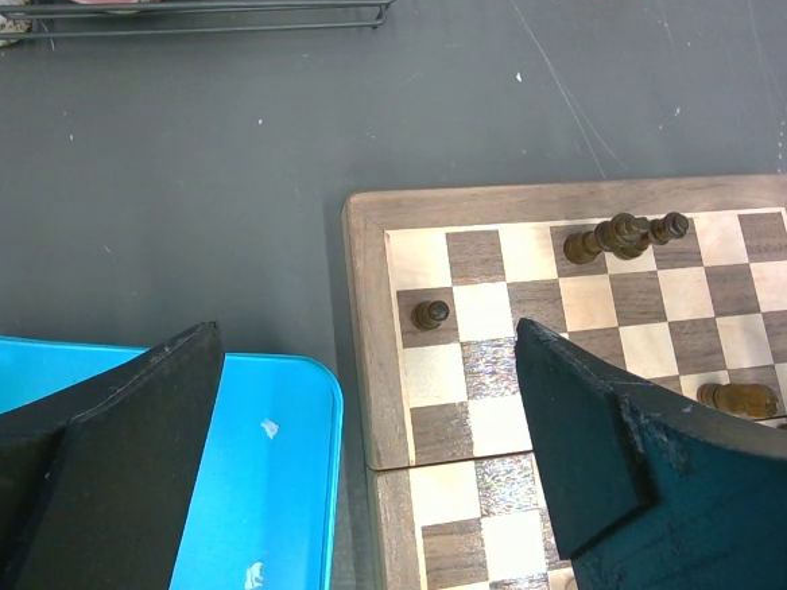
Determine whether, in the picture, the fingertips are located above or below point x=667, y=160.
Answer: In the picture, the fingertips are below point x=667, y=160.
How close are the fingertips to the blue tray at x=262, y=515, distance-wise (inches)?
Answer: Around 6.6 in to the blue tray at x=262, y=515.
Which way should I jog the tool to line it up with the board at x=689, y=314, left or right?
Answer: Easy: right.
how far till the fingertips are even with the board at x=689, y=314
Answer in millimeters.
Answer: That'd be 91 mm.
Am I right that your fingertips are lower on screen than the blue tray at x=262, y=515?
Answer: No.
